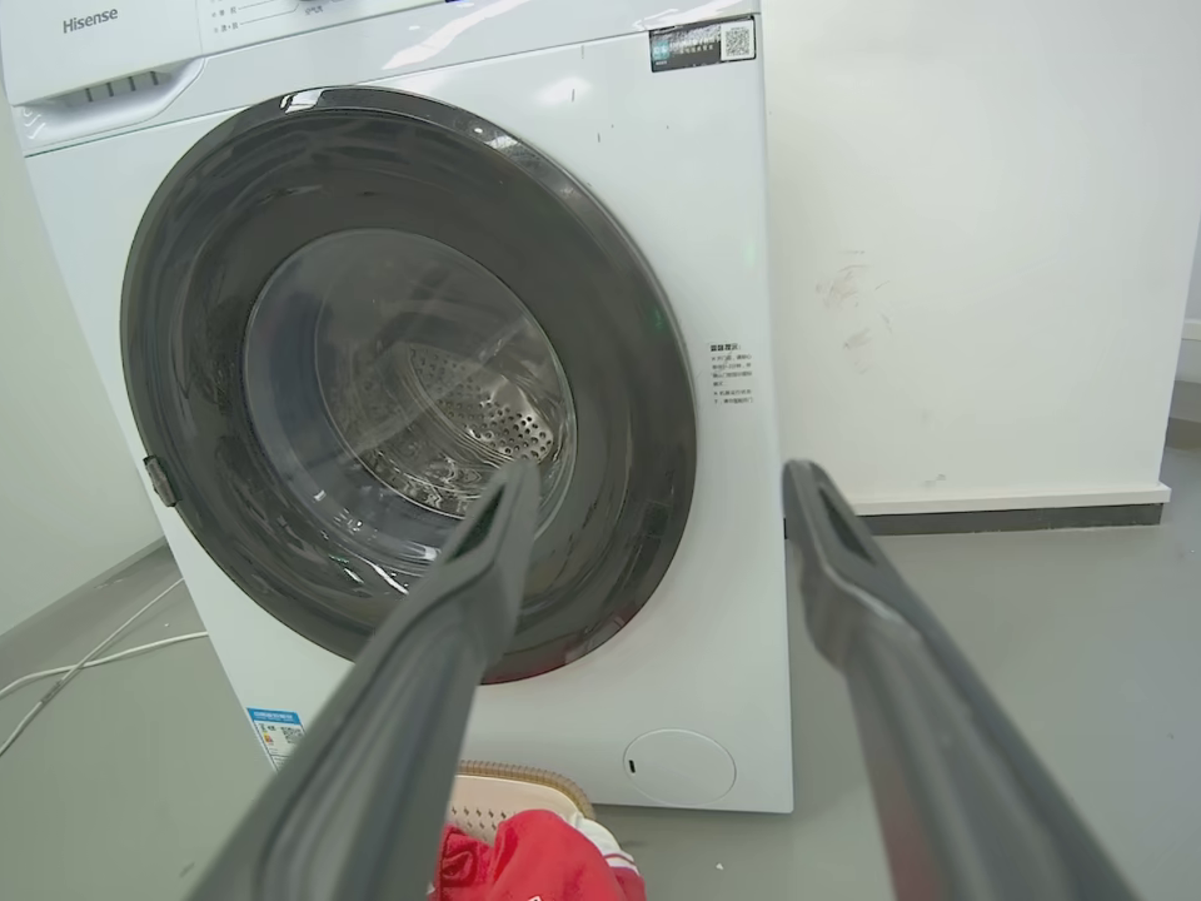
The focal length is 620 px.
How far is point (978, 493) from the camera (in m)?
1.091
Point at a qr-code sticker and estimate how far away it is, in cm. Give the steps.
Position in the image: (703, 41)
Edge pixels: (651, 51), (755, 37)
Size in the image = √((755 - 651)² + (51 - 37)²) = 105 px
Physical size ≈ 6.5 cm
Distance from the camera = focal length · physical size / size in the image = 620 · 6.5 / 105 = 38.4 cm
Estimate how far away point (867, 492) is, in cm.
111.6
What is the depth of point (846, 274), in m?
0.991
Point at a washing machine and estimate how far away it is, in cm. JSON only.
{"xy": [717, 601], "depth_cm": 53.4}
